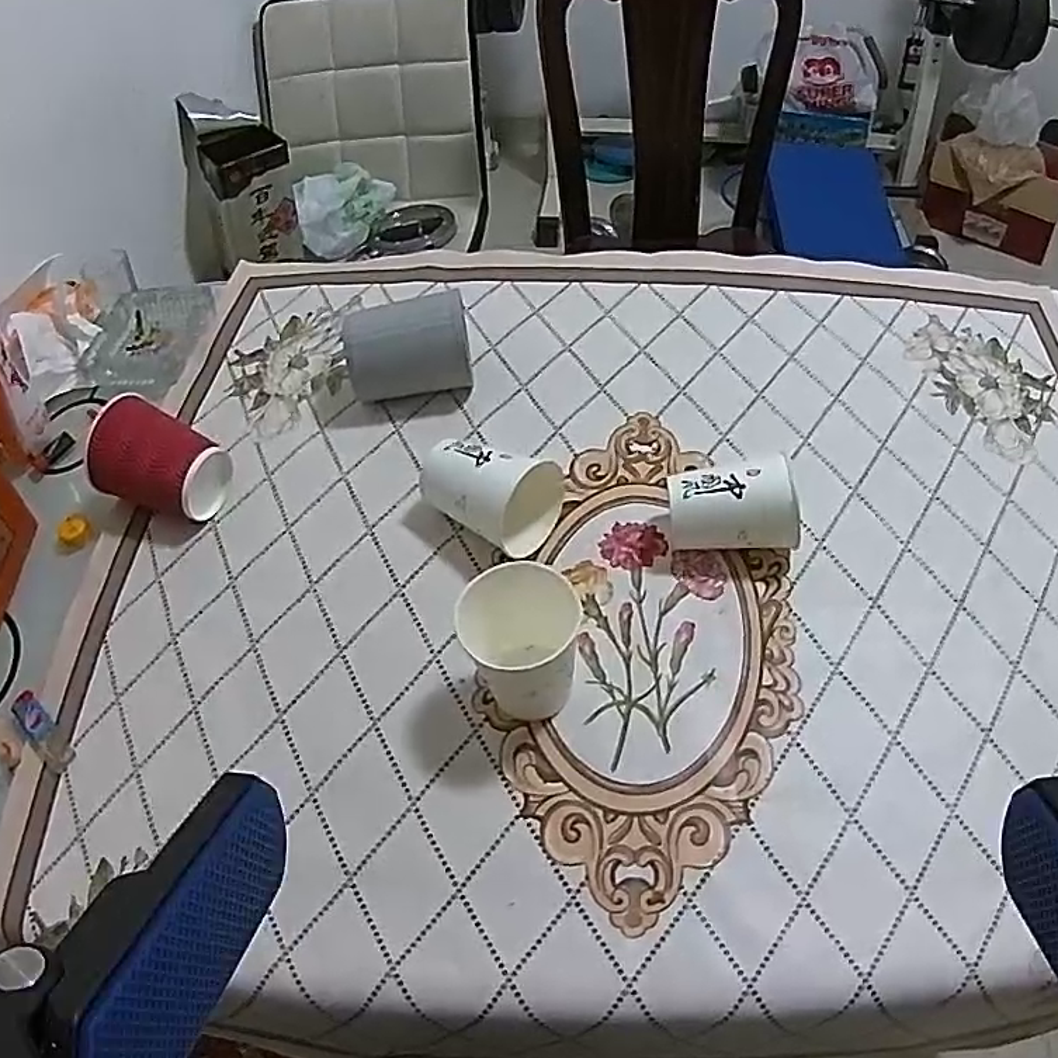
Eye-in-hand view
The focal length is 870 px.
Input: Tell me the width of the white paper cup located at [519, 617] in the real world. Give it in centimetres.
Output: roughly 6.9 cm
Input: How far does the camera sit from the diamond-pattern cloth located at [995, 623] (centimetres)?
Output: roughly 61.2 cm
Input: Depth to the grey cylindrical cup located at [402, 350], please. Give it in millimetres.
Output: roughly 684 mm
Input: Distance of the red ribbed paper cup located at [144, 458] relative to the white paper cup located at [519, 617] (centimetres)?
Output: roughly 34.8 cm
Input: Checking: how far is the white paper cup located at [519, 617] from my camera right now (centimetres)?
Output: roughly 52.3 cm
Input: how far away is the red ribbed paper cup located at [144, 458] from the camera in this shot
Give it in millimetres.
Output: roughly 606 mm
